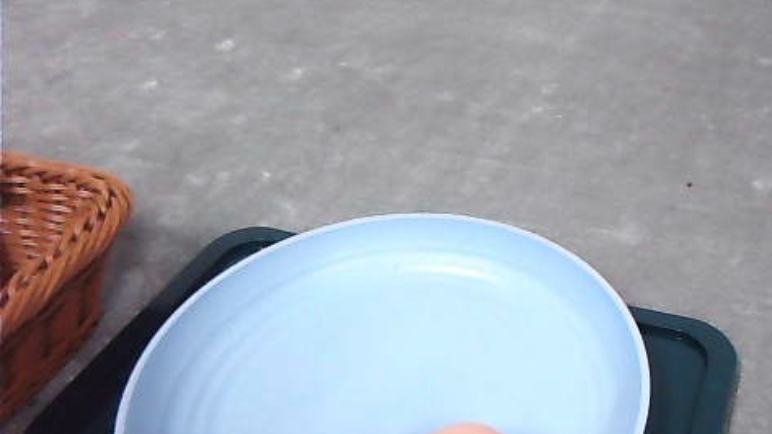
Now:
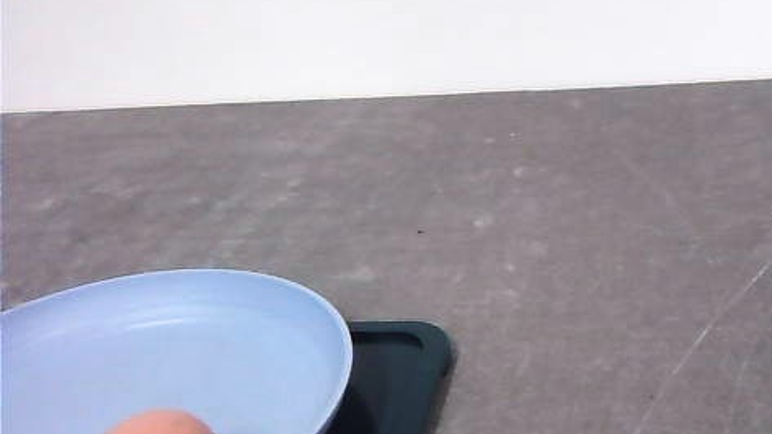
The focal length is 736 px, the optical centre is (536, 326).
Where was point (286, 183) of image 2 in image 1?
[539, 88]
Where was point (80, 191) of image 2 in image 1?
[330, 63]
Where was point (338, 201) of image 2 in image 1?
[597, 124]
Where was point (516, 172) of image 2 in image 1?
out of view
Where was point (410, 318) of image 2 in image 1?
[690, 313]
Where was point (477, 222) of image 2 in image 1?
[756, 182]
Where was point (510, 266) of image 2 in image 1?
out of view
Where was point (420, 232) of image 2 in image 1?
[690, 185]
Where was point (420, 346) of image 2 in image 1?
[703, 355]
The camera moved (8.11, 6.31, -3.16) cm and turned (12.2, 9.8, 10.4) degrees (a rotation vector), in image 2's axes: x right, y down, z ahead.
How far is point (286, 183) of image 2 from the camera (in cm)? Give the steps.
Match in image 1: (539, 88)
Lens distortion: small
Corrected for the turn = (539, 88) rotated by (-12.2, -9.8, -10.4) degrees = (387, 264)
Shift in x = 387 - 286 = 101 px
Pixels from centre = 387 - 536 = -149 px
Depth = (focal length * move right - pixels from centre * move ahead) / shift = (736 * 8.11 - (-149) * (-3.16)) / 101 = (5968.96 - 470.84) / 101 = 5498.12 / 101 = 54.4 cm
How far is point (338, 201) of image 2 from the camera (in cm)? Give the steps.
Match in image 1: (597, 124)
Lens distortion: small
Corrected for the turn = (597, 124) rotated by (-12.2, -9.8, -10.4) degrees = (449, 288)
Shift in x = 449 - 338 = 111 px
Pixels from centre = 449 - 536 = -87 px
Depth = (focal length * move right - pixels from centre * move ahead) / shift = (736 * 8.11 - (-87) * (-3.16)) / 111 = (5968.96 - 274.92) / 111 = 5694.04 / 111 = 51.3 cm
